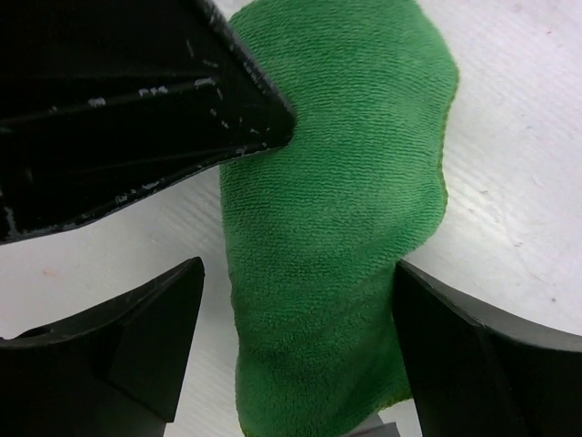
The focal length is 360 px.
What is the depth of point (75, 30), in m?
0.06
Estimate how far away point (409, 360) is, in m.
0.12
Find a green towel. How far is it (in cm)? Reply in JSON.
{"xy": [322, 213], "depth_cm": 11.3}
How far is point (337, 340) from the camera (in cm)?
12.1
